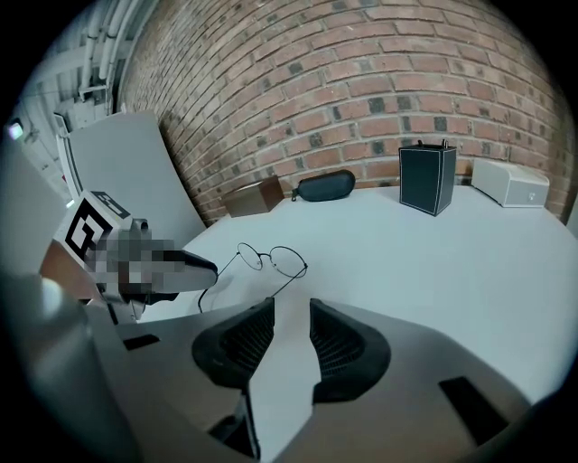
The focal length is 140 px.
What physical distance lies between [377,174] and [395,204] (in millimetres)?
153

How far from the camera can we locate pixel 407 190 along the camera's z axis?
21.7 centimetres

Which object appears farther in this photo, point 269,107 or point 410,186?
point 269,107

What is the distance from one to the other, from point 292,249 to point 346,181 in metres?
0.221

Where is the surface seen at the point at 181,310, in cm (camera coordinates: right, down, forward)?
(-20.7, 14.6, 19.4)

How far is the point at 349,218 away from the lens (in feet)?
0.885

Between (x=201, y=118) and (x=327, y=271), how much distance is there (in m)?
0.760

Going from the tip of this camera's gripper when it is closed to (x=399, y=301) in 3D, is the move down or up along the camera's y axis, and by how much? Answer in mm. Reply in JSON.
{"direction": "down", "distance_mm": 19}

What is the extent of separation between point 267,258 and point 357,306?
0.167 metres

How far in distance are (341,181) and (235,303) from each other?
34.5 centimetres

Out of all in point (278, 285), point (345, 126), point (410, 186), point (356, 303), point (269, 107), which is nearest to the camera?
point (356, 303)

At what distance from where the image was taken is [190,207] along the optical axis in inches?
27.23

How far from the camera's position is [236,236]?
14.61 inches

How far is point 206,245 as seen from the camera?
15.31 inches

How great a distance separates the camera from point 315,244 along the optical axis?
236 mm

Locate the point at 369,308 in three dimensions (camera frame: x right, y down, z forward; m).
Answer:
(0.081, 0.079, 0.120)

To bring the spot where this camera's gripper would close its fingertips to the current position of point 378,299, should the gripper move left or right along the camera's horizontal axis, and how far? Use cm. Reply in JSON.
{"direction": "right", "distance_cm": 10.1}

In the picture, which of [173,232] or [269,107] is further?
[173,232]

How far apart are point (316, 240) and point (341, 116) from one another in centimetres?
35.5

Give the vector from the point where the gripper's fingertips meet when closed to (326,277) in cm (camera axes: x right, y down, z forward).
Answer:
(5.3, 0.6, 6.7)

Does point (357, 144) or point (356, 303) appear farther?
point (357, 144)

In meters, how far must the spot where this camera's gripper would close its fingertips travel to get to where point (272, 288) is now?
0.087

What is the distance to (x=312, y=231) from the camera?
27.2 cm

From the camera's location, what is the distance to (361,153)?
1.111 feet

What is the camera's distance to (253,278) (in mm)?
215

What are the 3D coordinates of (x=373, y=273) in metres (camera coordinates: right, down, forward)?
(0.102, 0.051, 0.152)

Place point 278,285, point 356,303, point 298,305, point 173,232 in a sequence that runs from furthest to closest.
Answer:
1. point 173,232
2. point 278,285
3. point 298,305
4. point 356,303
